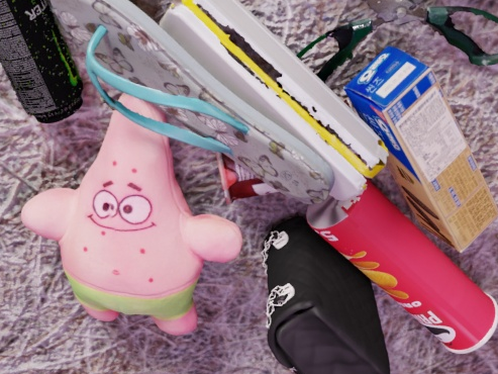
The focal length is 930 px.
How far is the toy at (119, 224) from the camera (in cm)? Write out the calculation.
Opposite edges: (44, 190), (192, 332)
Real size ≈ 17.8 cm
Size in the image = √((192 - 44)² + (332 - 190)²) = 205 px
Depth = focal length · real size / size in the image = 930 · 17.8 / 205 = 80.8 cm
